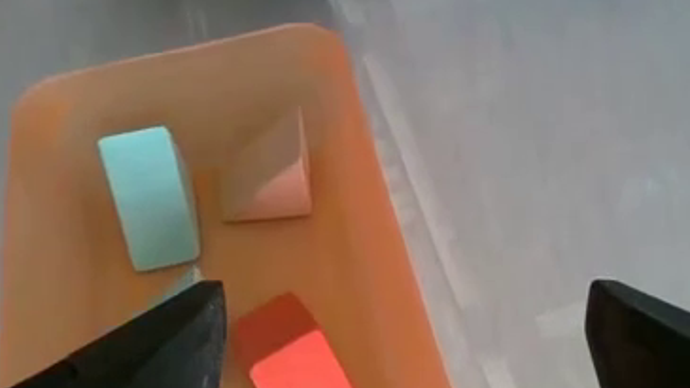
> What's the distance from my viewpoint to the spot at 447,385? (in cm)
16.9 centimeters
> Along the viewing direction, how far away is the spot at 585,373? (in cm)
23.1 centimeters
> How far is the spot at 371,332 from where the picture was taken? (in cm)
24.2 centimeters
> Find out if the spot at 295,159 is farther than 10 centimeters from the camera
yes
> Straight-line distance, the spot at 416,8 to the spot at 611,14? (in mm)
103 millimeters
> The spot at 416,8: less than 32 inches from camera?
yes
